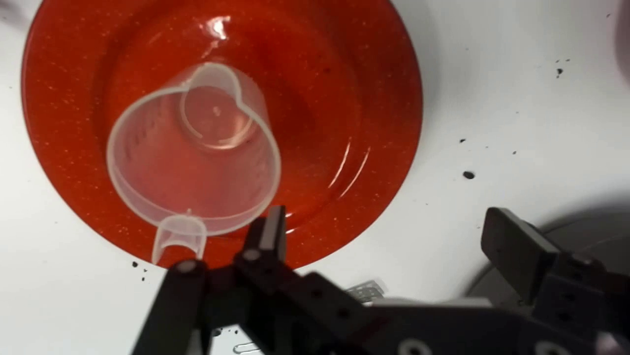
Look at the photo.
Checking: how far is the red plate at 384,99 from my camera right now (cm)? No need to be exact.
The camera is 25 centimetres from the red plate at 384,99.
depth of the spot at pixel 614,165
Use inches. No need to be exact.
The camera is 13 inches from the spot at pixel 614,165.
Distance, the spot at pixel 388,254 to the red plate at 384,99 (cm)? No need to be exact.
Estimated: 17 centimetres.
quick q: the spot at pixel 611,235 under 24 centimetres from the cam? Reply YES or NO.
NO
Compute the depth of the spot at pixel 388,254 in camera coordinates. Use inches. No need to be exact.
It's 14 inches away.
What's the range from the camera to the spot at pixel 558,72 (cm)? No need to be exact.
Estimated at 28 centimetres.
